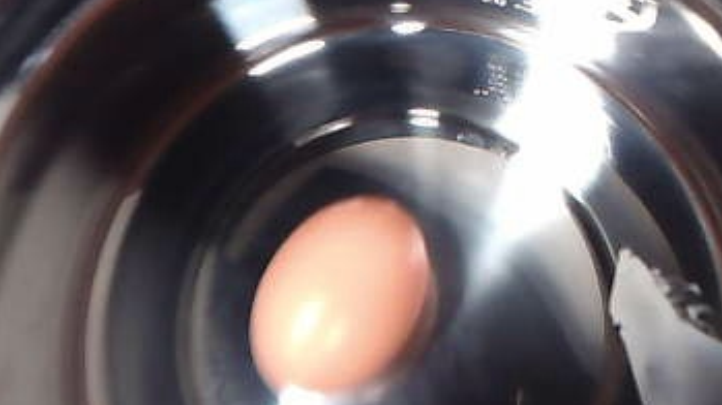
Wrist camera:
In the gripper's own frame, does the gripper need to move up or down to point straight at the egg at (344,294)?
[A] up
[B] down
[B]
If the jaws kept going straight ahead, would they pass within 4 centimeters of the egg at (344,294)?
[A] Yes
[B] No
[B]
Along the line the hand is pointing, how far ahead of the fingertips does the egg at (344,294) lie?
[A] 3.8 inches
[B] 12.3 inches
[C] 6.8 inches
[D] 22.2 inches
[A]
